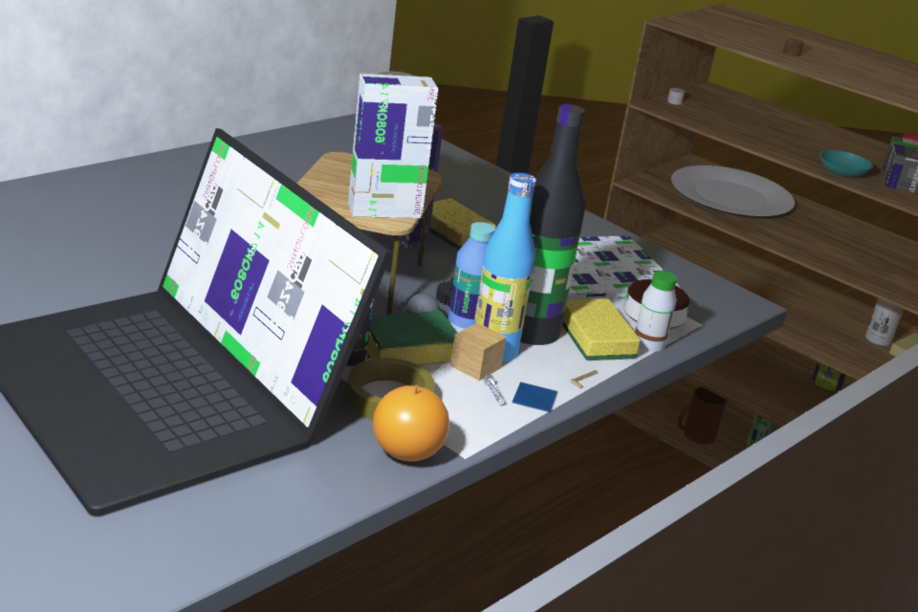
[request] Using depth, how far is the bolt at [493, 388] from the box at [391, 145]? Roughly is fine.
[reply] 31 centimeters
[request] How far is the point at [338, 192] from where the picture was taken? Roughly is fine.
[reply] 148 centimeters
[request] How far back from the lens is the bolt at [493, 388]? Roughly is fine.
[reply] 136 centimeters
